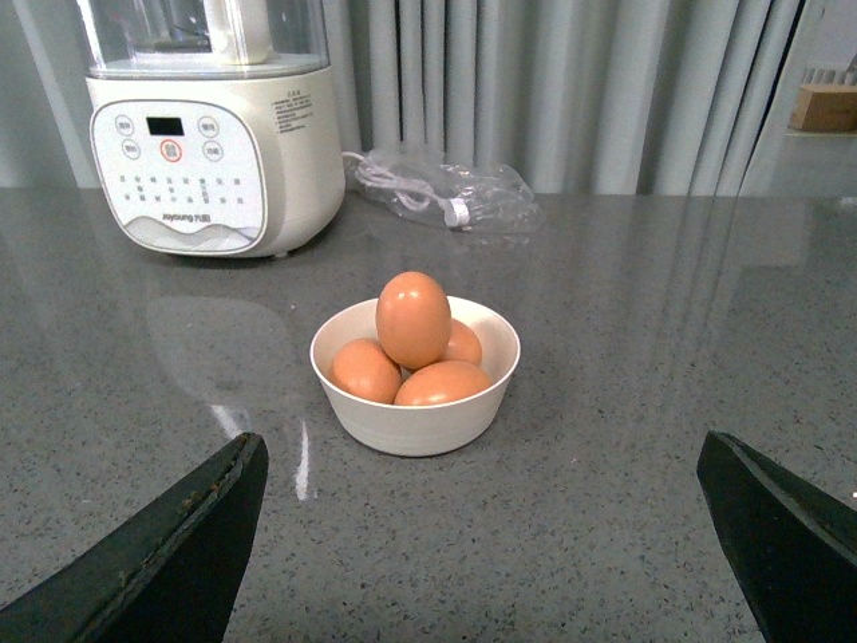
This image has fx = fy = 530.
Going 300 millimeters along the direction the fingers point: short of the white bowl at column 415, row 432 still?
No
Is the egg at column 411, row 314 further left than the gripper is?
Yes
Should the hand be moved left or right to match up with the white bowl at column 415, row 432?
Left, no doubt.
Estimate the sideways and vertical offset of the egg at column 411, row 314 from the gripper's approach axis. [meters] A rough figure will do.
In the gripper's frame, pointing the fingers straight at the egg at column 411, row 314 calls for a shift of 0.02 meters to the left and 0.07 meters down.
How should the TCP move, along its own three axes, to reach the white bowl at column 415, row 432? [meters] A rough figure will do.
It's 0.02 meters to the left, 0.11 meters down and 0.13 meters forward in the gripper's frame.
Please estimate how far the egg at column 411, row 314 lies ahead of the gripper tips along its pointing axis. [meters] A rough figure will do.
About 0.17 meters, forward only.
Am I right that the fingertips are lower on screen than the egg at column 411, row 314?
Yes.
